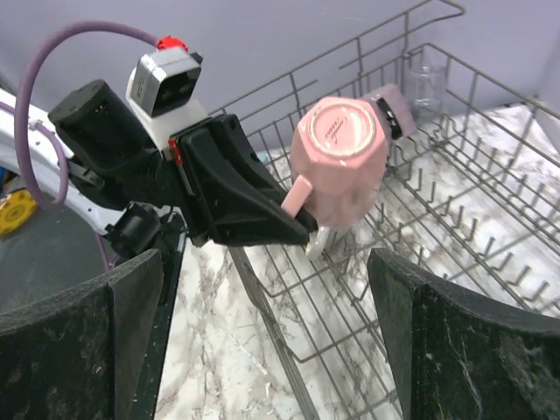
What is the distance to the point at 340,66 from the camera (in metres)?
0.663

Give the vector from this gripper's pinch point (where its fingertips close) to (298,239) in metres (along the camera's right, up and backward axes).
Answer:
(0.020, -0.004, -0.123)

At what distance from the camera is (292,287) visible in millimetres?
570

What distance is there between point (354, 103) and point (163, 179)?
6.88 inches

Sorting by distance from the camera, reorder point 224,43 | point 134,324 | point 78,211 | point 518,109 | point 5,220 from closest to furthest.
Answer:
point 134,324 < point 78,211 < point 224,43 < point 518,109 < point 5,220

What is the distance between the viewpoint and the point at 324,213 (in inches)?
11.11

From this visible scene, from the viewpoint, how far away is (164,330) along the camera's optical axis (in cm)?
59.0

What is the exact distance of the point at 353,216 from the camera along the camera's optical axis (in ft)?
0.957

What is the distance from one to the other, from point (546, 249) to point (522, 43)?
1.283ft

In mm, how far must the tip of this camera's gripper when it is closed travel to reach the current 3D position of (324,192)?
124

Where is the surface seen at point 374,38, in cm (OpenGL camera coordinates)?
(17.0, 31.5, -62.1)

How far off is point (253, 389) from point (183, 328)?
16.4 centimetres

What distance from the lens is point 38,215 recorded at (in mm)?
861

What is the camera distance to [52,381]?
0.075 meters

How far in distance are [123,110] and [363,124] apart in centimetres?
20.7

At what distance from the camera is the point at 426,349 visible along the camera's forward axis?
93 millimetres

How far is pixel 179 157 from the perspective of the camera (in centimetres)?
26.7

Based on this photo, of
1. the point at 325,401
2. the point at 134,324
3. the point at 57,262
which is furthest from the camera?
the point at 57,262

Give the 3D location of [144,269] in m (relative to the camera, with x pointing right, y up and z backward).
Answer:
(-0.050, -0.021, -0.126)

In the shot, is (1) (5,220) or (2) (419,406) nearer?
(2) (419,406)

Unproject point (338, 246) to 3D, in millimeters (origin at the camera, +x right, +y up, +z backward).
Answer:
(98, -60, -597)

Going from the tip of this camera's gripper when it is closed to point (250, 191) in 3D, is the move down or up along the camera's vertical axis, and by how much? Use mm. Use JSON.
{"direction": "up", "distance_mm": 34}

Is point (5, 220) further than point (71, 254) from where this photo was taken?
Yes

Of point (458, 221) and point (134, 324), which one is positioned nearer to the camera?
point (134, 324)

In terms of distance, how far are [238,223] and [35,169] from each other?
1.185 ft

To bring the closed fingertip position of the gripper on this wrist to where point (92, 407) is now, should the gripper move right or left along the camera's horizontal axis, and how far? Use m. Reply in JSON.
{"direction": "left", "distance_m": 0.043}

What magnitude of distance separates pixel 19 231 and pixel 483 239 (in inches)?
40.01
